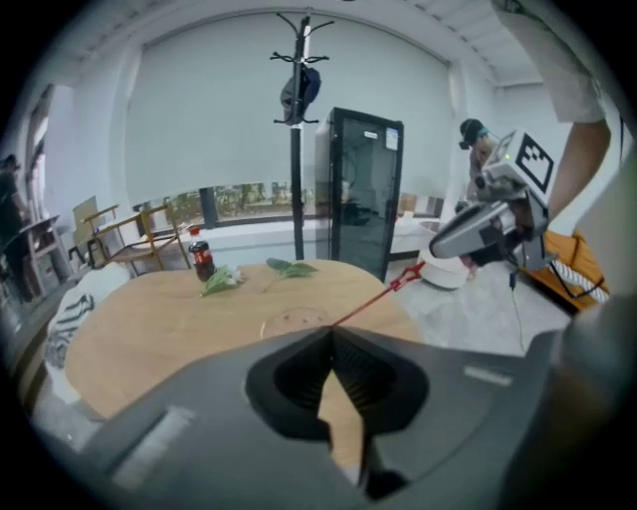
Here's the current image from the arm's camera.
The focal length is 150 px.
3D dist the cola bottle near (202,261) to the coat stand near (297,129):
64cm
the cup near (295,324) to the surface at (271,195) dist:
121cm
depth at the cup near (295,324):
27cm
farther one between the coat stand near (297,129) and the cola bottle near (202,261):
the coat stand
